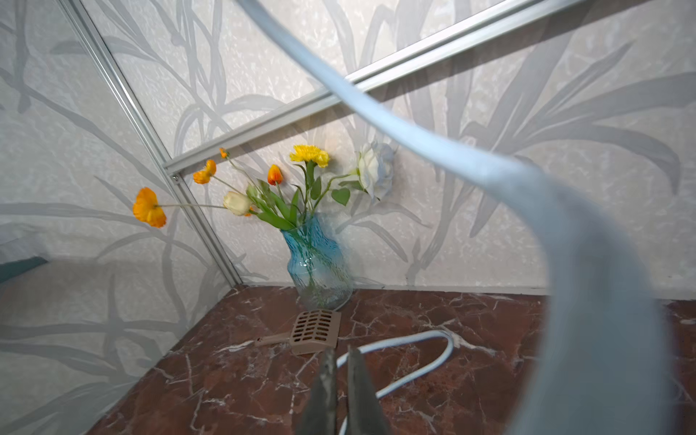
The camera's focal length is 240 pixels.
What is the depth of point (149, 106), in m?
0.631
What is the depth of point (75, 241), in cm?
54.3
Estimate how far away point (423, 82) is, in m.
0.374
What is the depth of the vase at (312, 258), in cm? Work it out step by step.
Real size ~ 18.9 cm
Edge pixels: (299, 226), (335, 310)
Size in pixels = sqrt((335 - 299)**2 + (310 - 226)**2) = 91 px
Depth = focal length * real size / size in pixels = 240 * 18.9 / 91 = 49.8 cm
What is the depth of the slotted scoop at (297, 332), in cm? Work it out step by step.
Real size ~ 6.9 cm
Edge pixels: (295, 319), (301, 354)
Size in pixels = sqrt((301 - 295)**2 + (354 - 319)**2) = 36 px
Depth = focal length * real size / size in pixels = 240 * 6.9 / 36 = 46.0 cm
